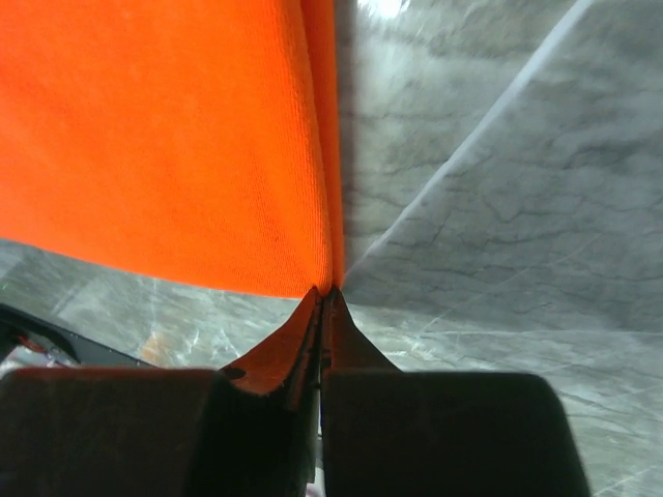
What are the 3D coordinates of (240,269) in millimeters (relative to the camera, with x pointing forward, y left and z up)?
(144, 35, -8)

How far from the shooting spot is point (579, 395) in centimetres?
14.3

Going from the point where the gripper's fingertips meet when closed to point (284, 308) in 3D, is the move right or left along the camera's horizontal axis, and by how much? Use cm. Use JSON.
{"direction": "left", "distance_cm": 1.9}

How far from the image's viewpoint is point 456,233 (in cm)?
10.6

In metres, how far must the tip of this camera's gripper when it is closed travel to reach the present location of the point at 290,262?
0.025

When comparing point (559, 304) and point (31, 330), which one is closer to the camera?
point (559, 304)

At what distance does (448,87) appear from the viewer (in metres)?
0.078

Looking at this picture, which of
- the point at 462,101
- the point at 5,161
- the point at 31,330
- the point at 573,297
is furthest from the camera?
the point at 31,330

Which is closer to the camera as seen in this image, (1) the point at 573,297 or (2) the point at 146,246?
(1) the point at 573,297

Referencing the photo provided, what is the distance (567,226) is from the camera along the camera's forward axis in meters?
0.092

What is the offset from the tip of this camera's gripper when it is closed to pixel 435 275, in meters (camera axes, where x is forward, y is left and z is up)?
(-0.027, -0.034, 0.010)

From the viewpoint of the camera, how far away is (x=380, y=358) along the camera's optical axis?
85 millimetres

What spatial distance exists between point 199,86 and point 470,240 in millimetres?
76

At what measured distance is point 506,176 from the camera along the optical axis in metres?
0.088

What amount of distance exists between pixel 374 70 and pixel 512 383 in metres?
0.067

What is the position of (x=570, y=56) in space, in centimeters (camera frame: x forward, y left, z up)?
(6.7, -3.8, 3.1)

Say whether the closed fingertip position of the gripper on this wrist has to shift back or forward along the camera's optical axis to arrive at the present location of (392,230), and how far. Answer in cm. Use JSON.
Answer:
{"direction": "back", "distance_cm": 3.5}

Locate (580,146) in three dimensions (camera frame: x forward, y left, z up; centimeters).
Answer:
(7.7, -4.6, 1.9)

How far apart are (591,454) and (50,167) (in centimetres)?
24.1

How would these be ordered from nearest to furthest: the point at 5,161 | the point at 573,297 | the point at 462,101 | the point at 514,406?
the point at 514,406 < the point at 462,101 < the point at 573,297 < the point at 5,161

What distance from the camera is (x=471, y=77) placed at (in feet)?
0.245

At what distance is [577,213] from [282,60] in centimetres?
7.0

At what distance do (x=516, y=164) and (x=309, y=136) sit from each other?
0.148ft

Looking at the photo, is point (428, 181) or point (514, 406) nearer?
point (514, 406)

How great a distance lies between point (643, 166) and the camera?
0.247ft

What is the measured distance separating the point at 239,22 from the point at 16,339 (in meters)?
0.524

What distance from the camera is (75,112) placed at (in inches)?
4.46
